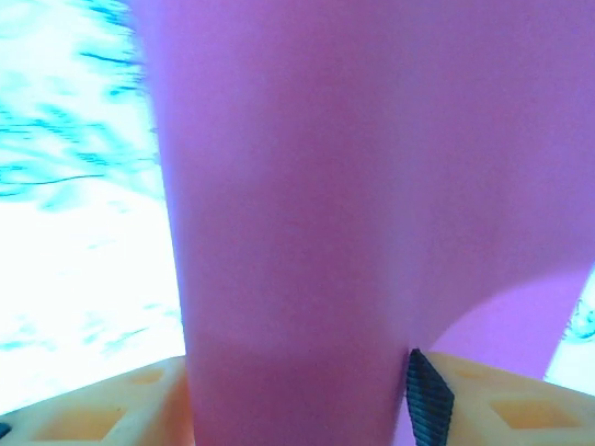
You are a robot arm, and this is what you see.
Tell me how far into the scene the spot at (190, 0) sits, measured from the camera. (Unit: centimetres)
About 9 cm.
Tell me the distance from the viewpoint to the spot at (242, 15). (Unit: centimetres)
About 9 cm.
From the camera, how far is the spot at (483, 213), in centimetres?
About 11 cm.
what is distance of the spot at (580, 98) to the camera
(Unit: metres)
About 0.10 m.
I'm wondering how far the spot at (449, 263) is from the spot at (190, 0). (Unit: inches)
About 4 in.
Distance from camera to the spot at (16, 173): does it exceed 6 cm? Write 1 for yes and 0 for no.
1
